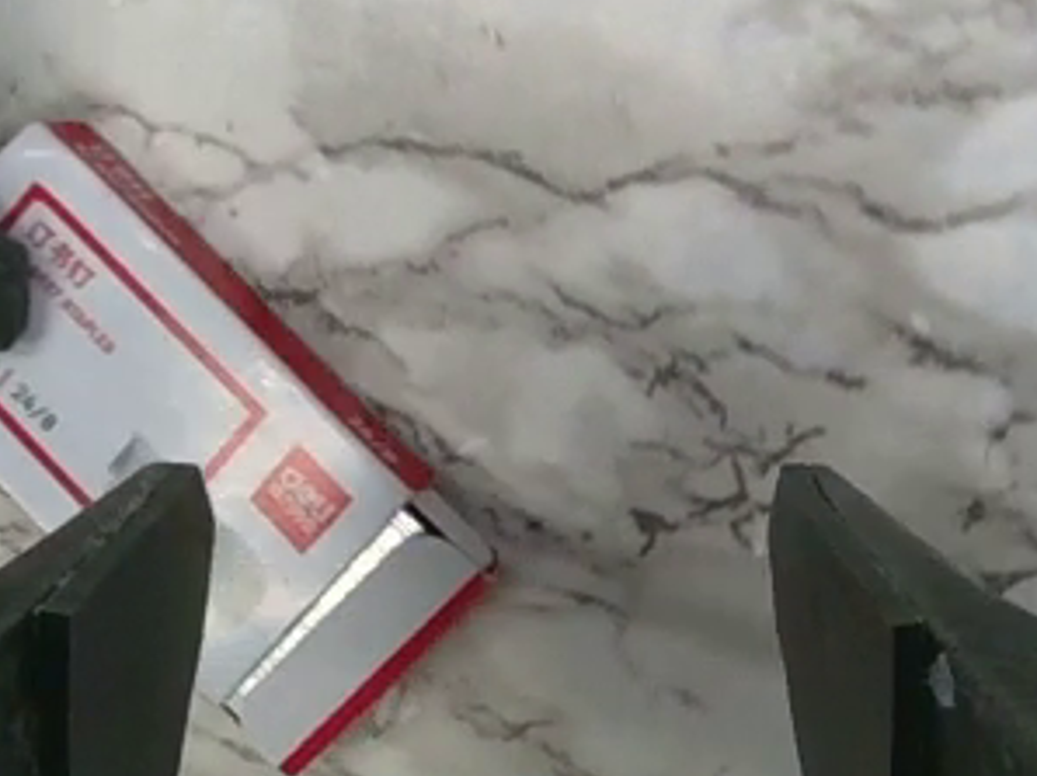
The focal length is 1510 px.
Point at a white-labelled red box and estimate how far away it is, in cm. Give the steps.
Location: (154, 370)
Edges: (34, 296), (404, 669)
Span in the image = sqrt((404 - 34)^2 + (669 - 296)^2) = 525 px
Physical span: about 6.7 cm
Depth = focal length * physical span / span in the image = 1510 * 6.7 / 525 = 19.3 cm
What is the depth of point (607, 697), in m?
0.190
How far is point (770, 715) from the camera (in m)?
0.185
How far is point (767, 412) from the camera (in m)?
0.183
